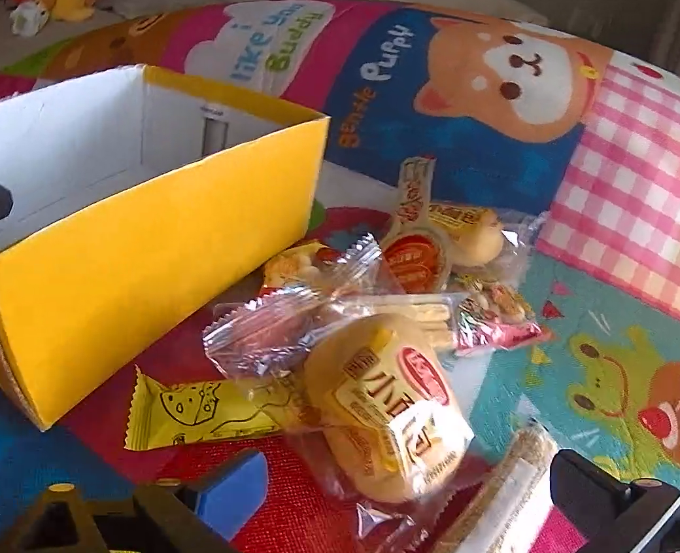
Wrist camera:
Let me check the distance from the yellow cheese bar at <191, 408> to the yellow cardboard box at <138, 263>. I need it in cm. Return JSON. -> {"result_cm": 6.0}
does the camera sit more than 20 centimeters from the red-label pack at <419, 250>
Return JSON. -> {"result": true}
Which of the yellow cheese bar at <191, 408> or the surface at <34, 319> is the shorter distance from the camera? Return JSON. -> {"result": "surface at <34, 319>"}
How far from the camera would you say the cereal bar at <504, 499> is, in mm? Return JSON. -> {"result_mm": 165}
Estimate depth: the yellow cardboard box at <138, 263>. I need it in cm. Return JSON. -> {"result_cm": 18.2}
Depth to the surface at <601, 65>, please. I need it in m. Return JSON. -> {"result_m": 0.352}
